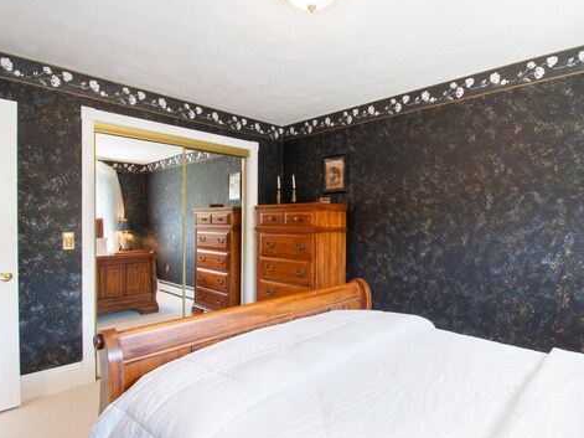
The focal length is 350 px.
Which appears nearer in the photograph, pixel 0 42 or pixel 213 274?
pixel 0 42

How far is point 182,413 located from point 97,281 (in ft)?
8.11

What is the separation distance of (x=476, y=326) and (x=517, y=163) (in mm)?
1323

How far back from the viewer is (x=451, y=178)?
2914 millimetres

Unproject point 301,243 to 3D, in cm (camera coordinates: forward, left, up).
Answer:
(342, -10, -25)

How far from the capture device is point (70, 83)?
2.89 m

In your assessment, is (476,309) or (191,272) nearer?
(476,309)

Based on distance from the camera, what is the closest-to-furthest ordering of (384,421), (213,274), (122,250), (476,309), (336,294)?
1. (384,421)
2. (336,294)
3. (476,309)
4. (122,250)
5. (213,274)

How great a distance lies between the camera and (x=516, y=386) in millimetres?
1232

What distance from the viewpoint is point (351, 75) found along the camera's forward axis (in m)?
2.86

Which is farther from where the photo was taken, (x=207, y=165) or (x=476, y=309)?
(x=207, y=165)

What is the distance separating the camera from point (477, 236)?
275cm

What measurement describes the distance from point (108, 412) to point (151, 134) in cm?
267

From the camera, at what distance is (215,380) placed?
45.9 inches

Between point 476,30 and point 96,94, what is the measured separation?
293cm

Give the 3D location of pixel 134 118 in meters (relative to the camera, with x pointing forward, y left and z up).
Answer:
(3.23, 1.42, 0.90)

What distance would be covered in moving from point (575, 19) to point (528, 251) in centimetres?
150

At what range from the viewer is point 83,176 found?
296 centimetres

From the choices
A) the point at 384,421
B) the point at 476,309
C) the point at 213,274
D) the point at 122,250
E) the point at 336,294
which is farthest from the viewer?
the point at 213,274

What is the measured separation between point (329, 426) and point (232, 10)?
211 centimetres

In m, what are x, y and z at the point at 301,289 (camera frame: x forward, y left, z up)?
(3.42, -0.10, -0.71)

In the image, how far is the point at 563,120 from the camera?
237cm

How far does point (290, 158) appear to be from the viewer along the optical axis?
4362 mm
